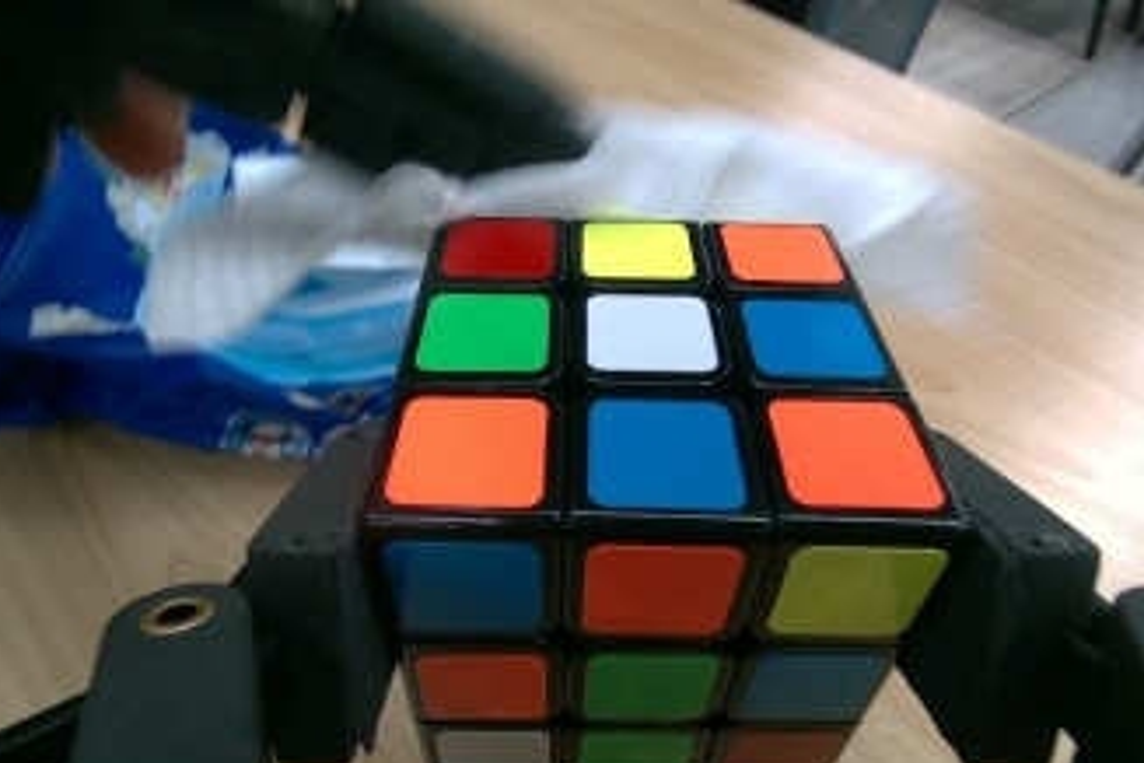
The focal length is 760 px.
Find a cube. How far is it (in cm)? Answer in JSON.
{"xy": [648, 463], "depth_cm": 6.6}
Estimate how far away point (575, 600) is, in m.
0.068
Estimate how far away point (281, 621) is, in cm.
6.3
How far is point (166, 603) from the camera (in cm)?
6.1
